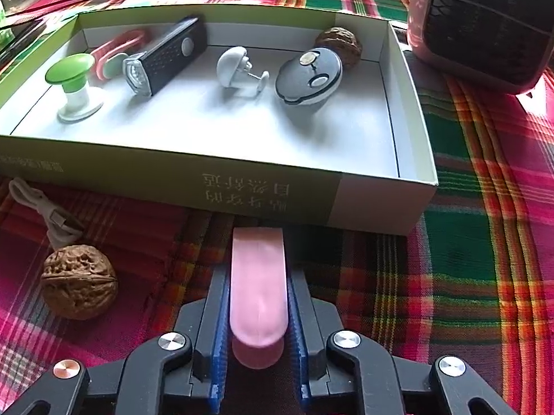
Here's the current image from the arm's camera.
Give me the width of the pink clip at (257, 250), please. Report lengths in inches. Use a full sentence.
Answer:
Edge to edge, the pink clip at (257, 250) spans 0.7 inches.
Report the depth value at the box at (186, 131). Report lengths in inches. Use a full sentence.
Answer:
The estimated depth of the box at (186, 131) from the camera is 7.3 inches.
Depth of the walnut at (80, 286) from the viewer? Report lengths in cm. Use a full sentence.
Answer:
The distance from the camera to the walnut at (80, 286) is 10.9 centimetres.
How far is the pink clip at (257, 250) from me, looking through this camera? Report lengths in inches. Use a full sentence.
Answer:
The depth of the pink clip at (257, 250) is 4.5 inches.
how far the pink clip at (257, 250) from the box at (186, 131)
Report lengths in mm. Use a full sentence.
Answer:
The Euclidean distance from the pink clip at (257, 250) to the box at (186, 131) measures 96 millimetres.
